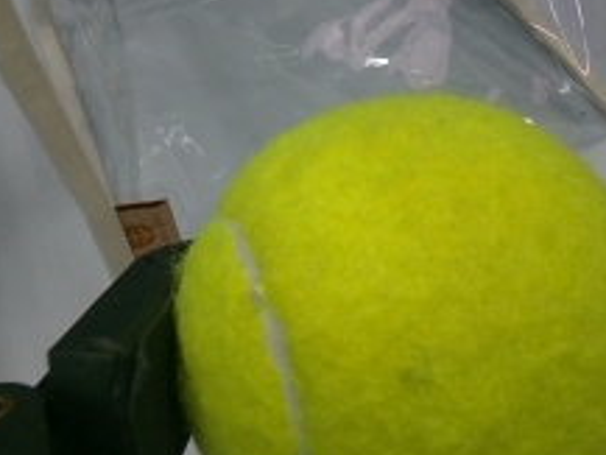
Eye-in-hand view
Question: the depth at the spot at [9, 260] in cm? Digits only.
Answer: 27.4

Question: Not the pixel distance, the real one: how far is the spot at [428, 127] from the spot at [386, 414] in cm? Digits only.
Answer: 3.4

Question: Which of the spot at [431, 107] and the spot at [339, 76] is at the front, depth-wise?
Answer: spot at [431, 107]

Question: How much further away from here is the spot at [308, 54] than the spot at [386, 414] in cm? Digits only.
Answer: 27.6

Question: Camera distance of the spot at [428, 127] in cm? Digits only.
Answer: 7.2

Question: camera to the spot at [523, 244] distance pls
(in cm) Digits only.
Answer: 6.3

